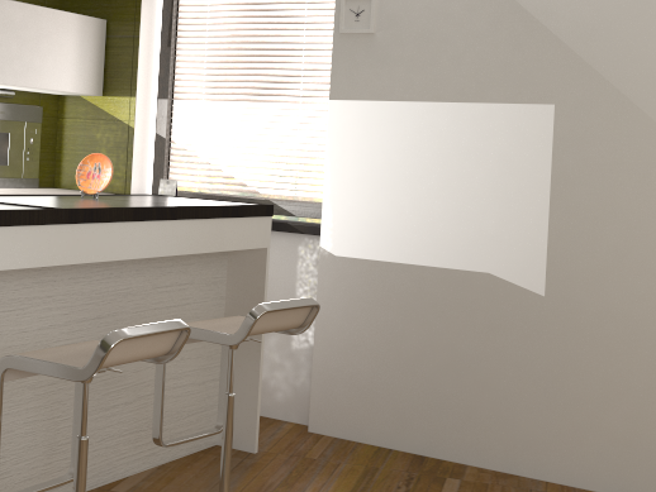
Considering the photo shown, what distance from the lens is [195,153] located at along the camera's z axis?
6228mm

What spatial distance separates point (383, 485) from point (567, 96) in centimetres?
185

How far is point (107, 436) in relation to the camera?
4.46 metres

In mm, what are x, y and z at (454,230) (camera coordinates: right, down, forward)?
(571, -72, 5246)

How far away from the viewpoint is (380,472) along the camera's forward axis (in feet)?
16.5

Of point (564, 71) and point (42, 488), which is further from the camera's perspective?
point (564, 71)

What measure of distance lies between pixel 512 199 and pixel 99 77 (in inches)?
97.0

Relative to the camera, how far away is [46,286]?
4.03m

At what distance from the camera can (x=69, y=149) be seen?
6.37 meters

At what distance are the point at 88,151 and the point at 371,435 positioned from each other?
2.29 m

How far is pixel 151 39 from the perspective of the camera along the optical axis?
20.4 feet

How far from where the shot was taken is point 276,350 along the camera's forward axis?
5.82 metres

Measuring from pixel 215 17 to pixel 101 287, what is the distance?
230cm

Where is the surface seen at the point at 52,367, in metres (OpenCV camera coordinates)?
(-0.77, 0.34, 3.11)

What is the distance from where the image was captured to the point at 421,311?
534 cm

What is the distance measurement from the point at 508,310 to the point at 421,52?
1.25 m

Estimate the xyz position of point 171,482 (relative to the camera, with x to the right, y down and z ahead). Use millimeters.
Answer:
(-639, 965, 4590)

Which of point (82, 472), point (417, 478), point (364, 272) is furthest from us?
point (364, 272)

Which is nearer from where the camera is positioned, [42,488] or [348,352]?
[42,488]

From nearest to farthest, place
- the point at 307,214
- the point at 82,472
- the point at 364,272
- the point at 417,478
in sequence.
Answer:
the point at 82,472, the point at 417,478, the point at 364,272, the point at 307,214

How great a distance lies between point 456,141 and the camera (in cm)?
522

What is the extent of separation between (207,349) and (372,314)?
2.80 feet
